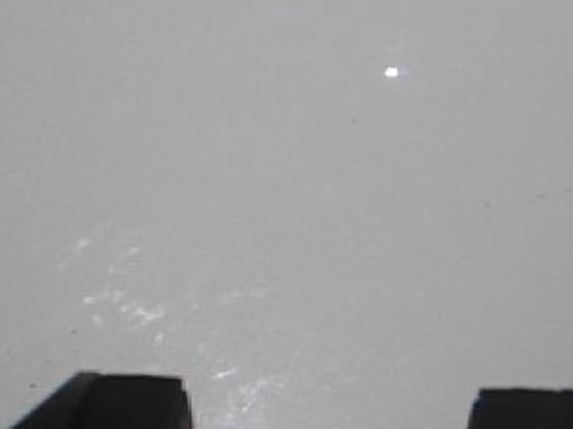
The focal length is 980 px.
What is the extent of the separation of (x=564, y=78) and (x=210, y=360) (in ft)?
0.843

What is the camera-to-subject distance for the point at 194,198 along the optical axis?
472mm

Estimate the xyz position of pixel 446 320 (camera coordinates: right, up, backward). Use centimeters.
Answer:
(6.8, -4.5, -41.1)

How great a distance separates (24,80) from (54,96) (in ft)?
0.078

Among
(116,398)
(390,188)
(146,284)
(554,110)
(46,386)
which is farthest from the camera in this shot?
(554,110)

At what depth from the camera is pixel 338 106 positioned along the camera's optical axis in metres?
0.518

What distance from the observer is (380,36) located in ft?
1.844

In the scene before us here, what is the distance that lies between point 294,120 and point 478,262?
0.133m

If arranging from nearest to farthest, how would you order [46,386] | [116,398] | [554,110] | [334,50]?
[116,398] → [46,386] → [554,110] → [334,50]

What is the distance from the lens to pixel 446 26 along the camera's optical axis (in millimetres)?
566

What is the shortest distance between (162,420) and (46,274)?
0.346m

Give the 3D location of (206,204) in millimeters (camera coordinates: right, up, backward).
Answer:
(-38, 5, -469)

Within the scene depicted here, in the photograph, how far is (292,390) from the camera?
389 millimetres

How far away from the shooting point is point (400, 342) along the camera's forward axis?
40.5cm

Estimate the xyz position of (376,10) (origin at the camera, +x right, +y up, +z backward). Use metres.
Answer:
(0.053, 0.121, -0.580)

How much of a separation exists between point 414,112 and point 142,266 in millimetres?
167

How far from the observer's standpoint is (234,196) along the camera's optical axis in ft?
1.548

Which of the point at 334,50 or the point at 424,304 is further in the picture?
the point at 334,50

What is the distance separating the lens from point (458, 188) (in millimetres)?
469

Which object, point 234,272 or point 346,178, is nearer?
point 234,272

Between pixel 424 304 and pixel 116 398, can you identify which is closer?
pixel 116 398

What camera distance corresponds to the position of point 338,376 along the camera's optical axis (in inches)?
15.51

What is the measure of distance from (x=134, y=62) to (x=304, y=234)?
167 millimetres
